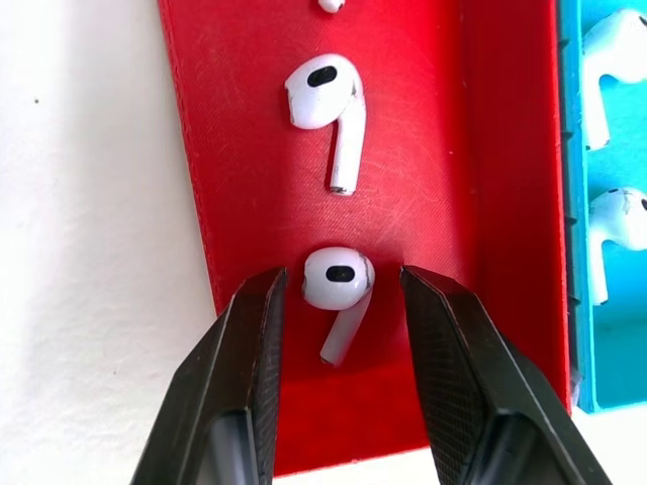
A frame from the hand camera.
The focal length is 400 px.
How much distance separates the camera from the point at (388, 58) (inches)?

Roughly 4.0in

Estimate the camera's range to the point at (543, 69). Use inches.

Roughly 3.3in

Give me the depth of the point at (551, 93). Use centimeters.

Roughly 8.2cm

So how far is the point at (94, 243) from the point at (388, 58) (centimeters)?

Roughly 9.1cm

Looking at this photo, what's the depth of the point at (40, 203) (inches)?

Roughly 4.0in

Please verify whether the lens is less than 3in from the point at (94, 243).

No

